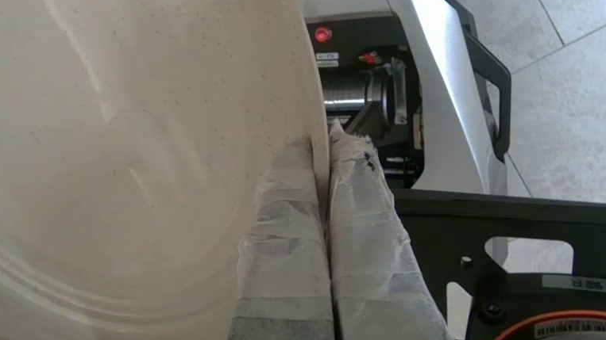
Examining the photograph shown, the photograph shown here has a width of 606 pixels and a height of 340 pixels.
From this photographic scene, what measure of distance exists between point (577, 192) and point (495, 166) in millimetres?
322

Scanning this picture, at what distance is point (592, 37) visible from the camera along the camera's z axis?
100.1 centimetres

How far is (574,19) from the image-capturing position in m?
1.000

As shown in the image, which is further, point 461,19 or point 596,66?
point 596,66

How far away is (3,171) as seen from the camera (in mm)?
199

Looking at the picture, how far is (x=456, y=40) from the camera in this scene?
85.2 cm

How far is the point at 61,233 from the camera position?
203mm

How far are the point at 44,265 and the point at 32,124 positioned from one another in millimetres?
57

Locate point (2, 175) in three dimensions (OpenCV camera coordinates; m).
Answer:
(-0.121, 0.002, 0.199)

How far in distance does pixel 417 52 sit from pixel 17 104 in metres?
0.757

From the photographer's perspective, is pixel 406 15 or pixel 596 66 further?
pixel 596 66

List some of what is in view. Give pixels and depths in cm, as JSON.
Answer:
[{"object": "cream plate", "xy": [30, 129], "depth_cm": 19.7}]

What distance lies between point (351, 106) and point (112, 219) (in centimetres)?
78.5

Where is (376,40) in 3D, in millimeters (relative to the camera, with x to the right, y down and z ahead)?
(125, -220, 879)

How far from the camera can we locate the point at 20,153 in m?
0.198

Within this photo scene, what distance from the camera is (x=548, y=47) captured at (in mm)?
1035

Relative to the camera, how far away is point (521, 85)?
1.080 metres
